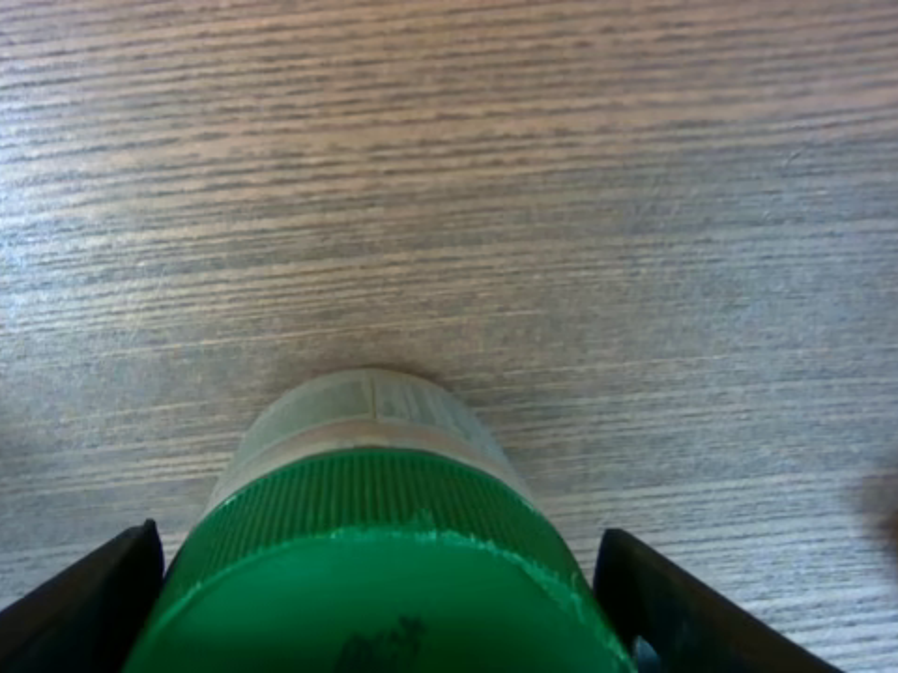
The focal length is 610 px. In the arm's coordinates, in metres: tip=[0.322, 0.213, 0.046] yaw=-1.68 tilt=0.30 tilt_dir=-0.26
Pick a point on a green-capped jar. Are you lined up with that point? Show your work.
Green-capped jar: at (375, 543)
Spot straight below the gripper: (367, 444)
Offset right in the picture ≈ -0.001 m
Offset up in the picture ≈ 0.016 m (measured in the arm's xy plane; from this camera angle, the point appears below the landing spot)
Picture right, in the arm's axes = (cos(yaw), sin(yaw)) = (cos(-1.68), sin(-1.68)) = (-0.109, -0.994)
Picture up, in the arm's axes = (-sin(yaw), cos(yaw)) = (0.994, -0.109)
Move = offset right * picture right + offset up * picture up = -0.001 * (-0.109, -0.994) + 0.016 * (0.994, -0.109) = (0.016, -0.001) m
New position = tip + move = (0.322, 0.213) + (0.016, -0.001) = (0.338, 0.212) m
Distance to move = sqrt(0.016^2 + (-0.001)^2) = 0.016 m
Lined up (within 0.02 m)? 0.016 < 0.02, so yes
